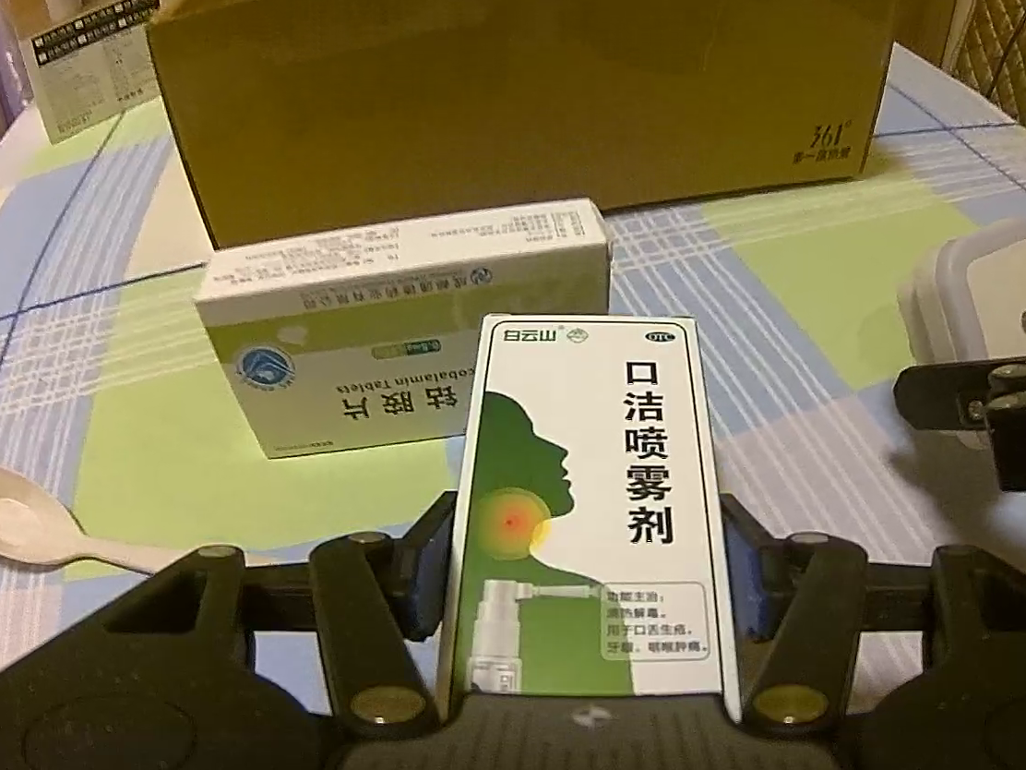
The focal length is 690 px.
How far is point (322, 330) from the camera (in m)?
0.179
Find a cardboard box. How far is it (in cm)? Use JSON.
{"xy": [614, 44], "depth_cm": 25.7}
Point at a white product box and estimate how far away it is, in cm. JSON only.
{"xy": [588, 573], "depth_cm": 11.9}
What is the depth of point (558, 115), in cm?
27.2
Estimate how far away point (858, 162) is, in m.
0.347
